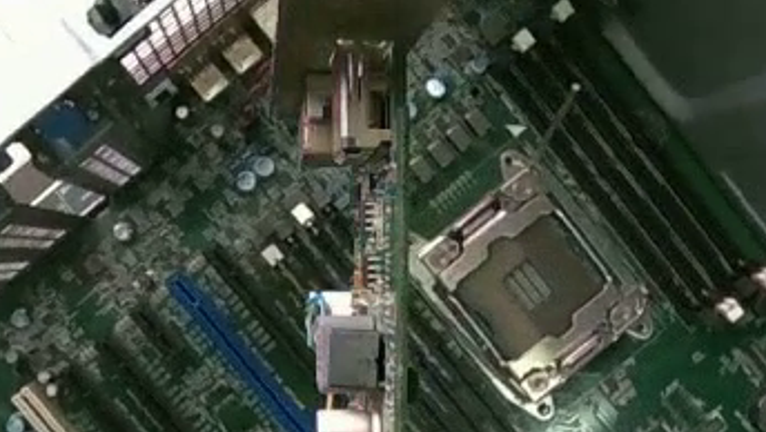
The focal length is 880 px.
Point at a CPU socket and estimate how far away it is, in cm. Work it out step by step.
Position in the image: (517, 272)
Opposite edges: (473, 213), (594, 355)
Span in pixels = √((594 - 473)² + (355 - 213)²) = 187 px
Real span ≈ 8.1 cm
Distance = focal length · real span / span in pixels = 880 · 8.1 / 187 = 38.1 cm
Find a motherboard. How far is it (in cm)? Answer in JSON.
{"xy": [606, 406], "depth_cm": 38.6}
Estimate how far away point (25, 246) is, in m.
0.331
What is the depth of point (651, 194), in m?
0.377
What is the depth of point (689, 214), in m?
0.379
